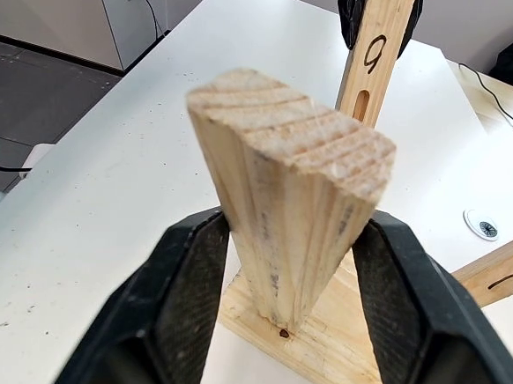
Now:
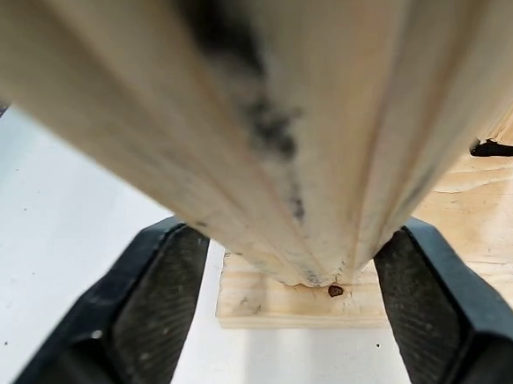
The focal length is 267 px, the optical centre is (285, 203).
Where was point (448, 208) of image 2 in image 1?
hidden
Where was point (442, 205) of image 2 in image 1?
hidden
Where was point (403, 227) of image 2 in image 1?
on the gripper
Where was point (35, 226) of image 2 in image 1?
[81, 240]
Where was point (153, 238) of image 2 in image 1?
on the gripper
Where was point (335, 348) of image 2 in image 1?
out of view
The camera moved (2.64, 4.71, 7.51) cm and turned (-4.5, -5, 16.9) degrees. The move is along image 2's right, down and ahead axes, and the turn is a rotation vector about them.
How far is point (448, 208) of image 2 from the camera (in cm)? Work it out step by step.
In image 1: hidden, so can't triangulate
Depth ≈ 15.6 cm
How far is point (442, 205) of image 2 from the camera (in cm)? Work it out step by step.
In image 1: hidden, so can't triangulate
Depth ≈ 15.8 cm
